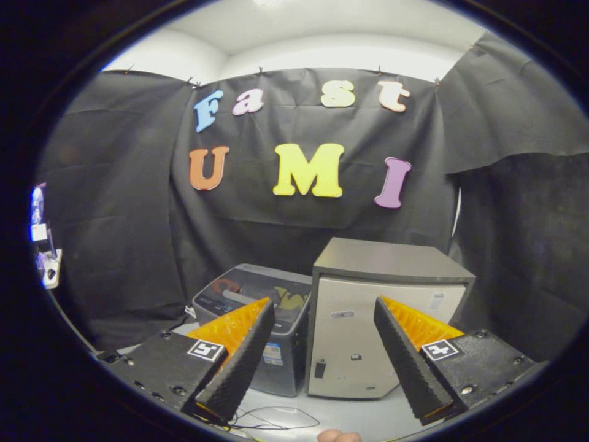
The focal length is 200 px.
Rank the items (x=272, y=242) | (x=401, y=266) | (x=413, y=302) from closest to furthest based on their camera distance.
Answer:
1. (x=413, y=302)
2. (x=401, y=266)
3. (x=272, y=242)

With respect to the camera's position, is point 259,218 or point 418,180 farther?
point 259,218

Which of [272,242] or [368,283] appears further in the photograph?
[272,242]

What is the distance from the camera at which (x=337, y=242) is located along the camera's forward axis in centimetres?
60.8

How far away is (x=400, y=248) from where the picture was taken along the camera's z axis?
540 mm

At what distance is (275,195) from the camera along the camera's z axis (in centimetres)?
104.3

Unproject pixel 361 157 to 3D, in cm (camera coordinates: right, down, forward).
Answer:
(32.5, -36.8, 90.0)

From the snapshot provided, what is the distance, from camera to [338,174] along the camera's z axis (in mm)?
941

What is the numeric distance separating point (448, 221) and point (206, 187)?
1.38 meters

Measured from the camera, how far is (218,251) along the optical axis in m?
1.18

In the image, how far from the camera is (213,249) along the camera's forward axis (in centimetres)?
118.0

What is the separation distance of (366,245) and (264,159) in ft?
2.52

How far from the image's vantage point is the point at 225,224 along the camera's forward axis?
1.15 meters

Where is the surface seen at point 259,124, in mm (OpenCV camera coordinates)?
(-229, -637, 1016)

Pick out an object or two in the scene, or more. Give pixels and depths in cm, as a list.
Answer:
- dark glossy lid (257, 286): 69.6 cm
- silver boxy cabinet (350, 336): 35.9 cm

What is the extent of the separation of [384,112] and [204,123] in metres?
1.15

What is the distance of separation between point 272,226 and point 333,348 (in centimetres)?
79.0

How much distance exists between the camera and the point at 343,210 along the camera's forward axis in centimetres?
96.0
